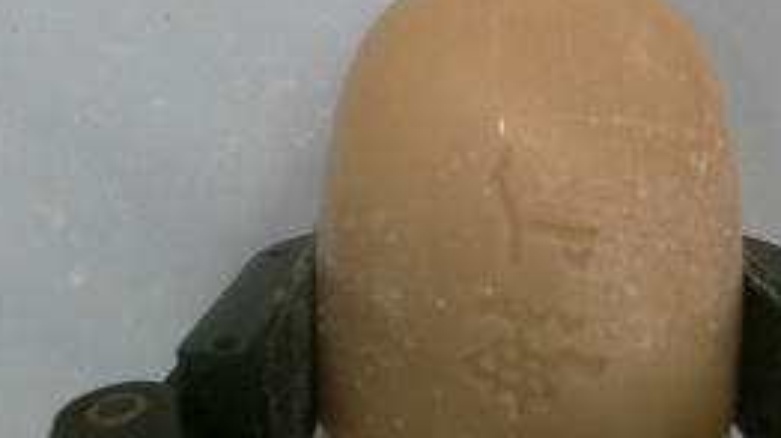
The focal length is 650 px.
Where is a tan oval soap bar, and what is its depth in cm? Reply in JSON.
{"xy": [532, 221], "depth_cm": 7.2}
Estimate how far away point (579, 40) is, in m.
0.08
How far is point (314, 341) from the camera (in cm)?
8.5
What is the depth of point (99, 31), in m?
0.11
